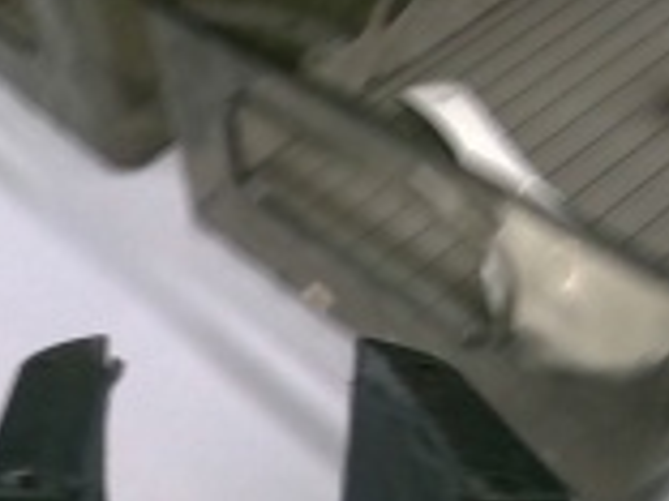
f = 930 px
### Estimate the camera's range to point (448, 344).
21.2 cm

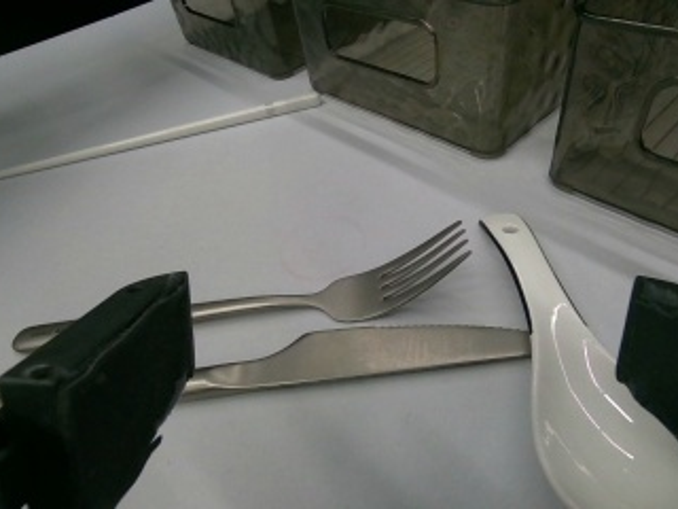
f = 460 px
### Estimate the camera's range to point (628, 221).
18.6 cm

